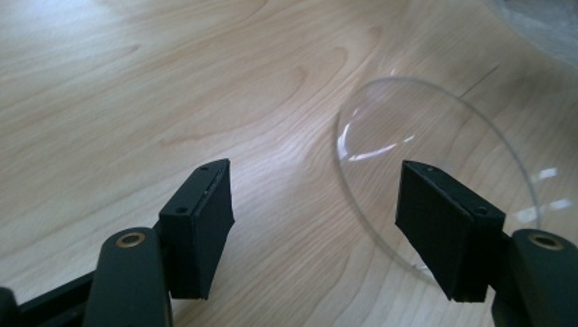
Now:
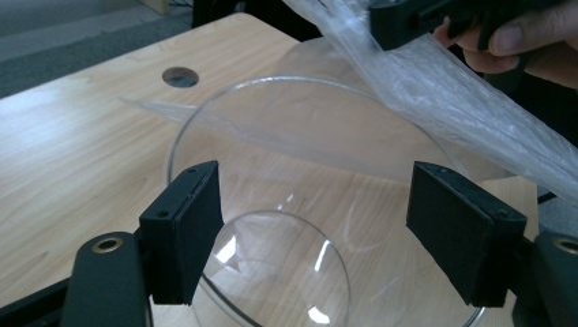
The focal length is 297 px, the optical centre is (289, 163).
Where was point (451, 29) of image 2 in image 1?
out of view
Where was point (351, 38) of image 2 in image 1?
moved
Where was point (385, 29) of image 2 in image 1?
moved
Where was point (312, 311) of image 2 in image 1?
hidden
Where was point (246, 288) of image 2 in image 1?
hidden
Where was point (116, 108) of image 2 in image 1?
out of view
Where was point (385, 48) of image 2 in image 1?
moved
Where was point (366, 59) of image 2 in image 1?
moved
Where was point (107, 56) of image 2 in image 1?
out of view
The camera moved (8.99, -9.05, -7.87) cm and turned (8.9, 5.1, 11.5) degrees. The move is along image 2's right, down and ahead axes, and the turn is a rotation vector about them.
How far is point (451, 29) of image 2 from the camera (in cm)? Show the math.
Match in image 1: out of view, so can't triangulate
Estimated depth ≈ 18.6 cm
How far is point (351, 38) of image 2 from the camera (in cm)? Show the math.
Match in image 1: it moved, so can't triangulate
Estimated depth ≈ 14.6 cm
